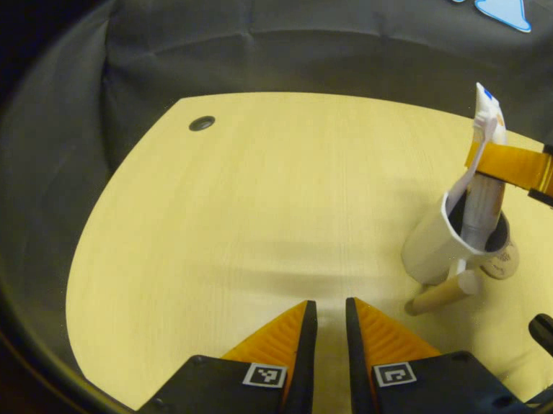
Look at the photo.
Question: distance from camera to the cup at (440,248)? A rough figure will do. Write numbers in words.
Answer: seventeen centimetres

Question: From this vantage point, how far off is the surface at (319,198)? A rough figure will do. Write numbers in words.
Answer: thirty centimetres

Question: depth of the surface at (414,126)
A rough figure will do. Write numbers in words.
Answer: forty centimetres

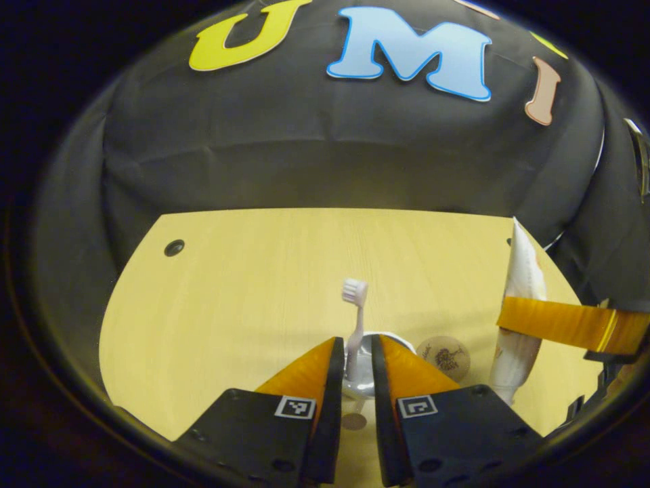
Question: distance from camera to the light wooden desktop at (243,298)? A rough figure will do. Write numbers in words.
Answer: thirty-three centimetres

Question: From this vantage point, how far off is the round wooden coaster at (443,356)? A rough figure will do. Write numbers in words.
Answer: twenty-four centimetres

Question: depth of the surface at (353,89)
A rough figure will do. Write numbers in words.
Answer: thirty-four centimetres

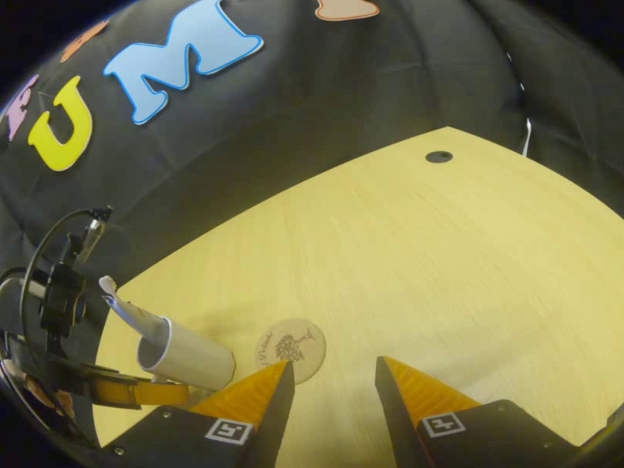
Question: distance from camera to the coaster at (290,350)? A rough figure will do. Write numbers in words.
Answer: twenty-three centimetres

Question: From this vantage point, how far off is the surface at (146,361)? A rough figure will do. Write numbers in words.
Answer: nineteen centimetres

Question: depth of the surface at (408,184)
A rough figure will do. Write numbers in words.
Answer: thirty-eight centimetres

